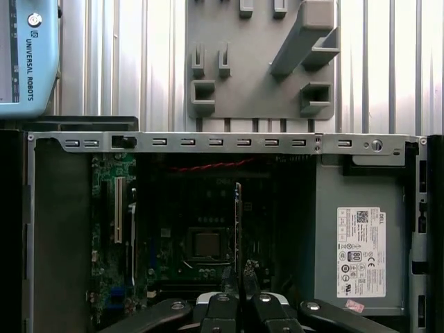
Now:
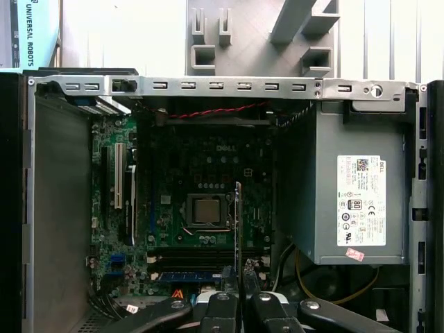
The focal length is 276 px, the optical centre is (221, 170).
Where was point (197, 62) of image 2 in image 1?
[197, 97]
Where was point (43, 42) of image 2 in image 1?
[43, 77]
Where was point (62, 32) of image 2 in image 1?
[62, 63]
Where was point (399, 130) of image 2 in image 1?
[399, 182]
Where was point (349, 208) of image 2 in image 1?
[349, 260]
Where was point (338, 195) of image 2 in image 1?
[338, 247]
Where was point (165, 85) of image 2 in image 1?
[164, 142]
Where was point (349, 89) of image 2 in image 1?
[349, 144]
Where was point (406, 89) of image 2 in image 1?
[406, 143]
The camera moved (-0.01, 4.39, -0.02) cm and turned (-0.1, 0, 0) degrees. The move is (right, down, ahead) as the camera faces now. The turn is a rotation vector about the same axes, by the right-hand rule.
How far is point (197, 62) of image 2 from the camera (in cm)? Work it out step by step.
Same point in image 1: (197, 97)
Lens distortion: small
Without the rotation = (197, 97) rotated by (0.1, 0, 0) degrees = (197, 96)
Disparity in y = 96 - 62 = 34 px
Pixels from centre = 96 - 170 = -74 px
Depth = (focal length × move down - pixels from centre × move ahead) / disparity = (276 × 4.39 - (-74) × (-0.02)) / 34 = (1211.64 - 1.48) / 34 = 1210.16 / 34 = 35.6 cm
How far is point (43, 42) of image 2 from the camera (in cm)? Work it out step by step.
Same point in image 1: (43, 77)
Lens distortion: small
Without the rotation = (43, 77) rotated by (0.1, 0, 0) degrees = (43, 76)
Disparity in y = 76 - 42 = 34 px
Pixels from centre = 76 - 170 = -94 px
Depth = (focal length × move down - pixels from centre × move ahead) / disparity = (276 × 4.39 - (-94) × (-0.02)) / 34 = (1211.64 - 1.88) / 34 = 1209.76 / 34 = 35.6 cm
